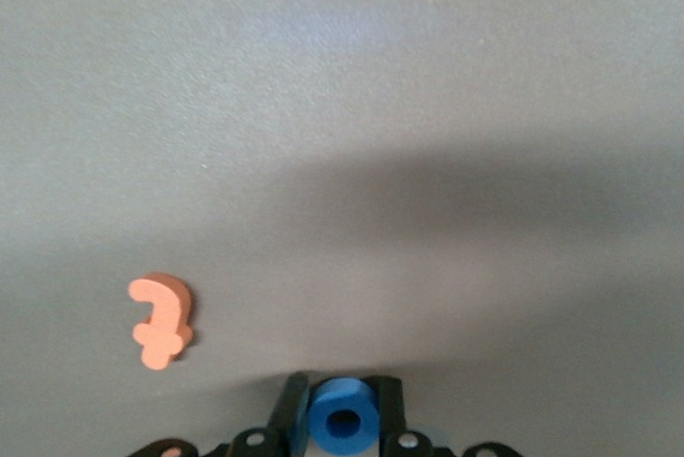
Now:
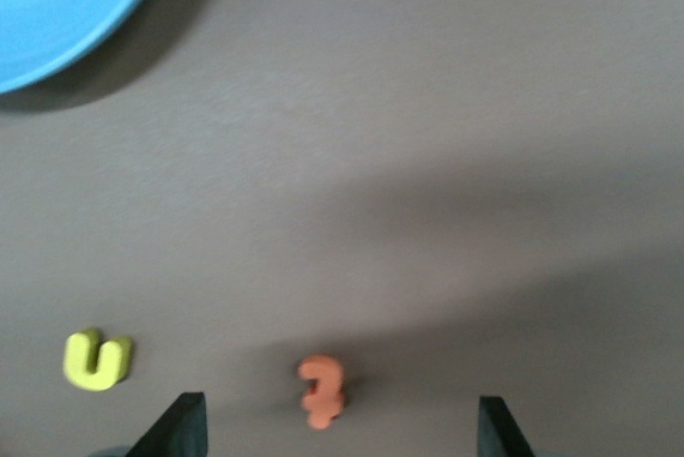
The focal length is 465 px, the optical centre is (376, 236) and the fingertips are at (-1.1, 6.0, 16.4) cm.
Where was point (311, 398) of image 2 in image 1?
[145, 327]
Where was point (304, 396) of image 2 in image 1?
[137, 324]
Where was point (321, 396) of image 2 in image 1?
[157, 326]
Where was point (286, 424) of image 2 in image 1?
[115, 352]
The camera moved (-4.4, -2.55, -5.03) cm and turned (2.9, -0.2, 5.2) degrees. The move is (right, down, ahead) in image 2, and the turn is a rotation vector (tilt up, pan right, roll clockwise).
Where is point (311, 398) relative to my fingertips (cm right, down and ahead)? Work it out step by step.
In image 1: (145, 327)
Lens distortion: small
Without the rotation = (145, 327) rotated by (-2.9, 0.2, -5.2) degrees = (155, 372)
Shift in x = 155 − 311 = -156 px
Pixels from centre = 155 − 376 = -221 px
Depth = (focal length × move right − pixels from centre × move ahead) / shift = (465 × (-4.4) − (-221) × (-5.03)) / (-156) = (-2046 − 1111.63) / (-156) = -3157.63 / (-156) = 20.2 cm
Right of the camera = (x − centre x) × depth / focal length = (311 − 376) × 20.2 / 465 = -2.8 cm
Down from the camera = (y − centre y) × depth / focal length = (398 − 236) × 20.2 / 465 = 7.0 cm
Offset = (right, down, depth) − fingertips = (-2.8, 7.0, 20.2) − (-1.1, 6.0, 16.4) = (-1.7, 1.0, 3.8) cm
Between the fingers? no
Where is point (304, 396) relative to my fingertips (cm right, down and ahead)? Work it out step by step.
In image 1: (137, 324)
Lens distortion: small
Without the rotation = (137, 324) rotated by (-2.9, 0.2, -5.2) degrees = (146, 370)
Shift in x = 146 − 304 = -158 px
Pixels from centre = 146 − 376 = -230 px
Depth = (focal length × move right − pixels from centre × move ahead) / shift = (465 × (-4.4) − (-230) × (-5.03)) / (-158) = (-2046 − 1156.9) / (-158) = -3202.9 / (-158) = 20.3 cm
Right of the camera = (x − centre x) × depth / focal length = (304 − 376) × 20.3 / 465 = -3.1 cm
Down from the camera = (y − centre y) × depth / focal length = (396 − 236) × 20.3 / 465 = 7.0 cm
Offset = (right, down, depth) − fingertips = (-3.1, 7.0, 20.3) − (-1.1, 6.0, 16.4) = (-2.0, 1.0, 3.9) cm
Between the fingers? no
